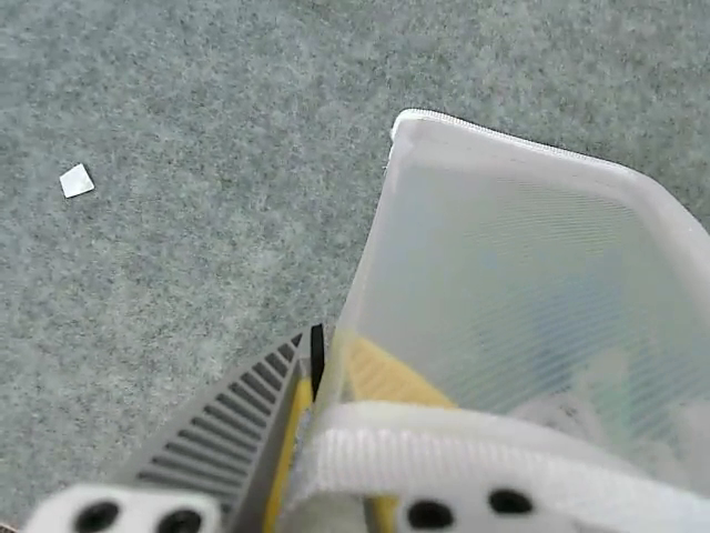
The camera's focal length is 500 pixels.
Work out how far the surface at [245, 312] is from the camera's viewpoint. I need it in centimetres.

approx. 24.4 centimetres

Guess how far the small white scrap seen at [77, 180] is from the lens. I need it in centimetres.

approx. 23.0 centimetres

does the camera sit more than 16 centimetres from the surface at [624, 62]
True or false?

true

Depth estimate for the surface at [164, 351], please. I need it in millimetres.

approx. 245 millimetres

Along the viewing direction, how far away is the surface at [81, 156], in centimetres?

approx. 22.8 centimetres

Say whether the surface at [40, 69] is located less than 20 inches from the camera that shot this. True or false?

true

